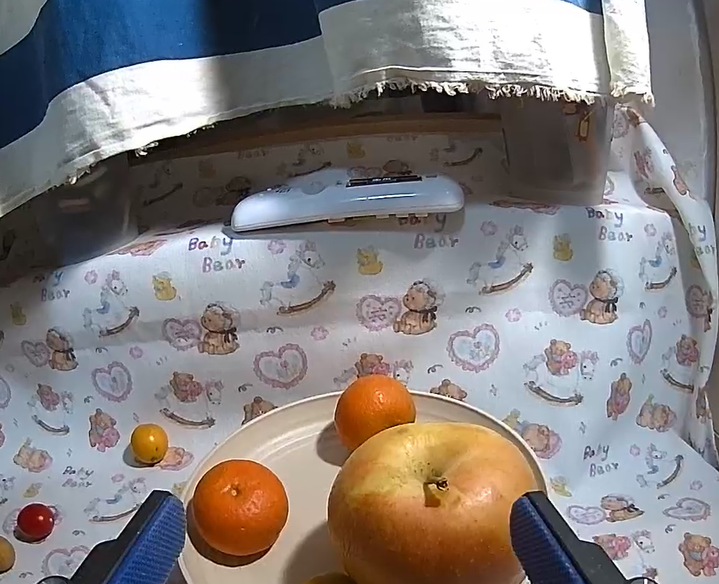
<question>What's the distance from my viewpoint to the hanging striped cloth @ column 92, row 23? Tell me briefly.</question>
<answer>The hanging striped cloth @ column 92, row 23 appears at a camera distance of 17.5 cm.</answer>
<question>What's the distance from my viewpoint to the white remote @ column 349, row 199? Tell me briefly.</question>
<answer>The white remote @ column 349, row 199 appears at a camera distance of 25.9 cm.</answer>
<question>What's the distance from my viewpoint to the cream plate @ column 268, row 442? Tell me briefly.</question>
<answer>The cream plate @ column 268, row 442 appears at a camera distance of 27.5 cm.</answer>
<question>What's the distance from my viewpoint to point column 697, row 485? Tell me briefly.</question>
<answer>Point column 697, row 485 appears at a camera distance of 22.7 cm.</answer>
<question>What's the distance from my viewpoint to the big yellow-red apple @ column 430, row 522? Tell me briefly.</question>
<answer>The big yellow-red apple @ column 430, row 522 appears at a camera distance of 13.0 cm.</answer>
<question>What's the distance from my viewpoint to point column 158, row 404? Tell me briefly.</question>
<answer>Point column 158, row 404 appears at a camera distance of 29.9 cm.</answer>
